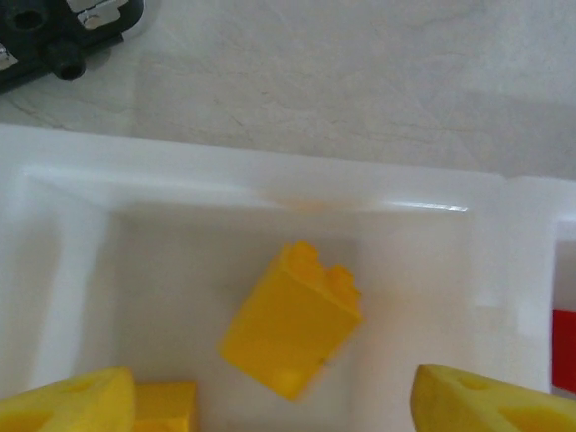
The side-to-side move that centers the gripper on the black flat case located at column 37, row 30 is 75 mm to the left.
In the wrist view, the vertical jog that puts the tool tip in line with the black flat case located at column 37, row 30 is 78 mm up.
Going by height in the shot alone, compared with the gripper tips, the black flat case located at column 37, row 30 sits higher.
